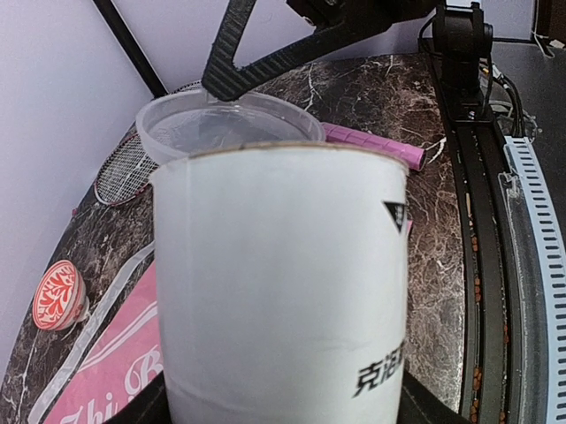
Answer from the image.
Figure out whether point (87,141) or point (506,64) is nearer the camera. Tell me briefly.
Point (506,64), by the look of it.
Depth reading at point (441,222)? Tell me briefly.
Somewhere near 29.8 cm.
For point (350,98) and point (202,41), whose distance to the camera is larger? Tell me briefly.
Point (202,41), by depth.
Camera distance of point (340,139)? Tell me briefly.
The depth is 39.3 cm.
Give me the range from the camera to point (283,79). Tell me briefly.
Estimated at 58.2 cm.
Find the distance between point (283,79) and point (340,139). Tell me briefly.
My estimate is 26.6 cm.
